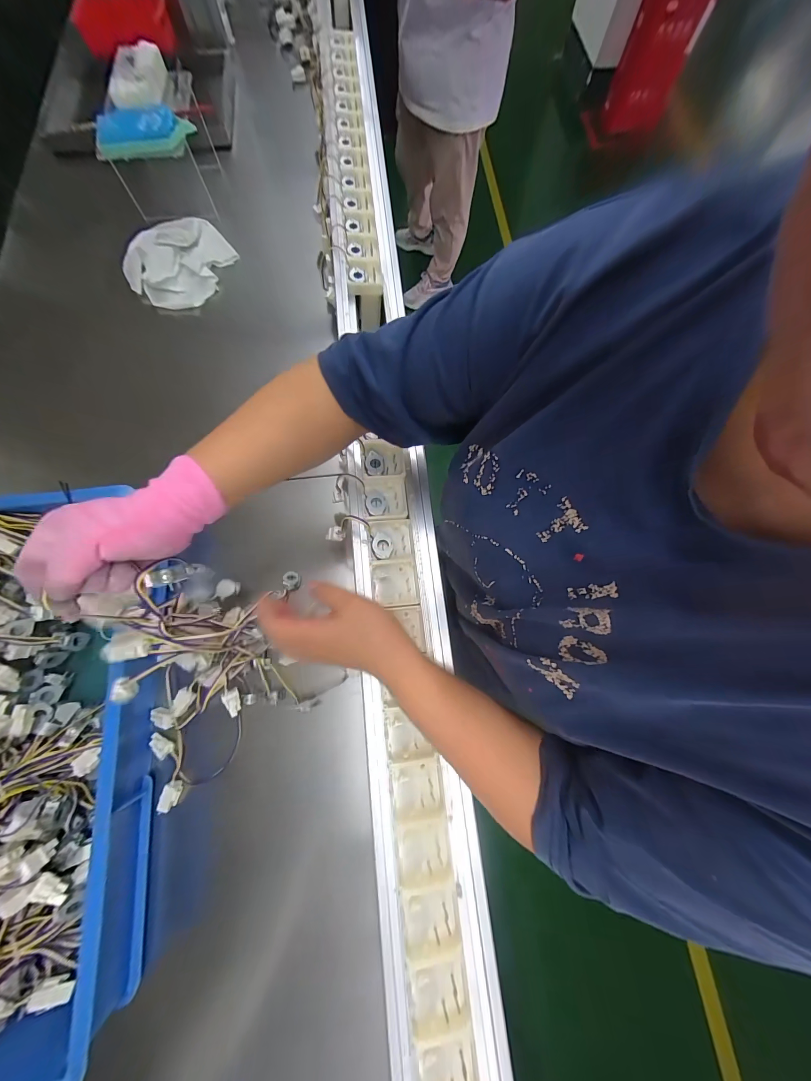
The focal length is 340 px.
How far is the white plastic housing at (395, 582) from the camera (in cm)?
39.1
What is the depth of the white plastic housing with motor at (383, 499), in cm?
41.7
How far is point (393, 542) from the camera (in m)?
0.397
